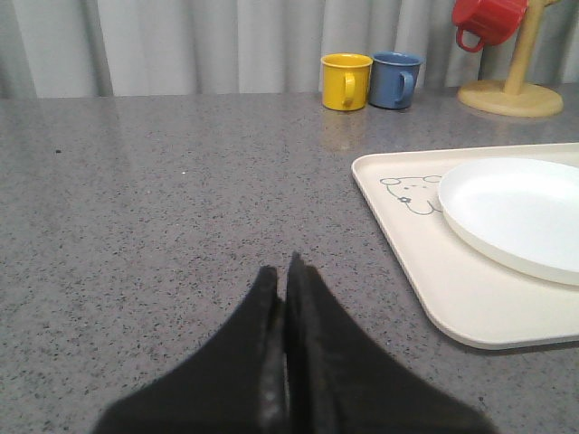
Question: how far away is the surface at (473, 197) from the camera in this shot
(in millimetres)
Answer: 444 mm

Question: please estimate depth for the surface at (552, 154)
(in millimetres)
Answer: 526 mm

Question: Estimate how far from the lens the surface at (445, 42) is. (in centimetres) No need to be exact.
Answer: 76 cm

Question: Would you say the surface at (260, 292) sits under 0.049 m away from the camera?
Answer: Nope

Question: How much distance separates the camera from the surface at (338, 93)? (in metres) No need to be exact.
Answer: 0.66 m

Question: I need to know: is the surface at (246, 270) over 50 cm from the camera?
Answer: Nope

